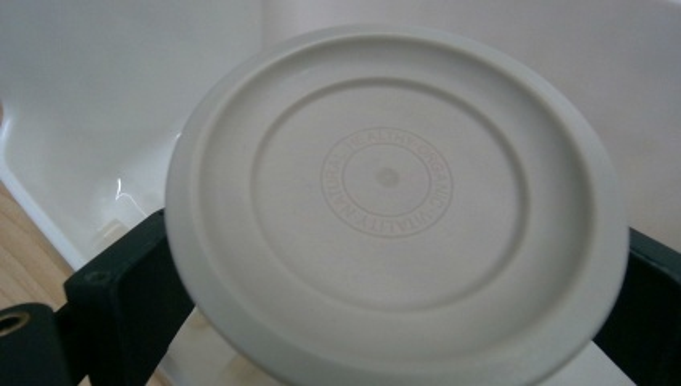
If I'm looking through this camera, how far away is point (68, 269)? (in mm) 147 mm.
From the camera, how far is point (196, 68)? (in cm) 17.0 cm.
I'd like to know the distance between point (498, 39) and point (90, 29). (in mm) 147 mm.
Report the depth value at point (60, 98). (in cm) 12.9 cm.
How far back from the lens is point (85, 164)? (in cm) 14.8 cm.
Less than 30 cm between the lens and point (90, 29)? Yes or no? Yes.
